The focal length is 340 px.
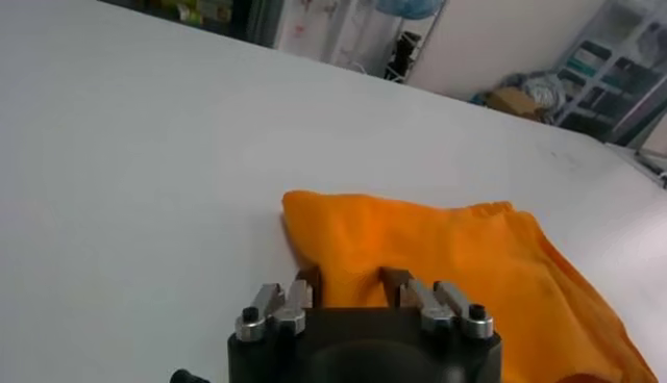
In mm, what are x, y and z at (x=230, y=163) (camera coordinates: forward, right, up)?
(295, -91, 27)

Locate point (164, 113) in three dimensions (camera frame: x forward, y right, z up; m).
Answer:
(0.314, -0.159, 0.074)

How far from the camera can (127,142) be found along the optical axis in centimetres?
26.9

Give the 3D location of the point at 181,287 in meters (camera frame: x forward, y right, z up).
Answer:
(0.197, -0.090, -0.054)

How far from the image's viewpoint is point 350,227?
26.3 cm

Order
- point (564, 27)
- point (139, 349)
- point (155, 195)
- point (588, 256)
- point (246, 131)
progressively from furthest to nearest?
point (564, 27), point (588, 256), point (246, 131), point (155, 195), point (139, 349)

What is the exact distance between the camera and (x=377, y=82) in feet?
1.955

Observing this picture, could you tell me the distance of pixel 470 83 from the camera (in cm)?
238.7

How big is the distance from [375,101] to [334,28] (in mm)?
1114

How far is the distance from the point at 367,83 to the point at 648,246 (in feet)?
1.602

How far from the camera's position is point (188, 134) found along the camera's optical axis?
0.994 ft

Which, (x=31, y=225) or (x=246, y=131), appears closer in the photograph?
(x=31, y=225)

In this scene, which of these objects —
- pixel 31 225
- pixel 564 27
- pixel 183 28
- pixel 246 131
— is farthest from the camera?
pixel 564 27

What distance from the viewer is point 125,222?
0.709 feet

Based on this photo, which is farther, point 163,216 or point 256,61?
point 256,61

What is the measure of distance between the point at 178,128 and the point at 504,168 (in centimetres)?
45.1

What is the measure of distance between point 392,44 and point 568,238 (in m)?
1.810

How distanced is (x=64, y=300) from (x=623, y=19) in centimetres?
329.2

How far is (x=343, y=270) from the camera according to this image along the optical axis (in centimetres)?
24.7

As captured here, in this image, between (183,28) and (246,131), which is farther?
(183,28)

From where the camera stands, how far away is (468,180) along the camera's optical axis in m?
0.439

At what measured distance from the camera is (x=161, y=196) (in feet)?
0.792

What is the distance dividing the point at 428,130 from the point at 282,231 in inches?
13.26
